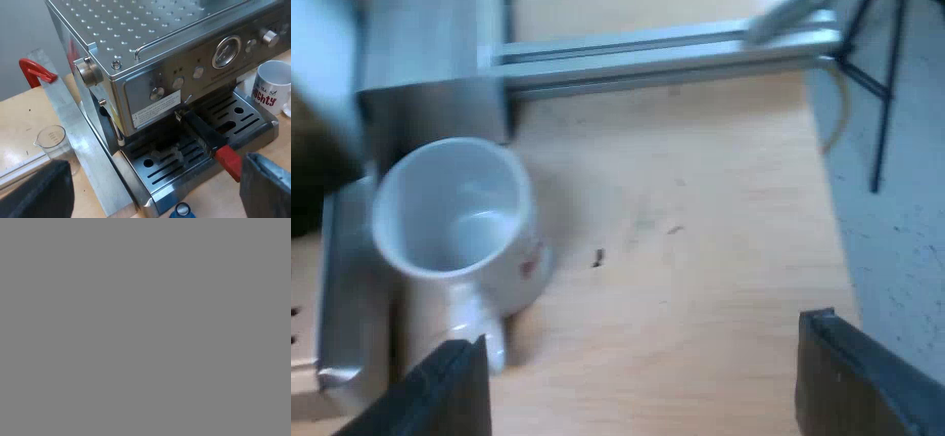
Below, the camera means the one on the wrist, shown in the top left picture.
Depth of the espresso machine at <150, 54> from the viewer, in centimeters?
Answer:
around 28.6 cm
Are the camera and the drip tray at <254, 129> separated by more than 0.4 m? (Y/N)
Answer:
Y
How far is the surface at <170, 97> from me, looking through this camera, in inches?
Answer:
around 13.4 in
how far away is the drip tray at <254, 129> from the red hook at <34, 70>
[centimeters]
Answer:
around 54.7 cm
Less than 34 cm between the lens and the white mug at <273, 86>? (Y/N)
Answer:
N
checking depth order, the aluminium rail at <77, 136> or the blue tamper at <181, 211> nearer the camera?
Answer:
the blue tamper
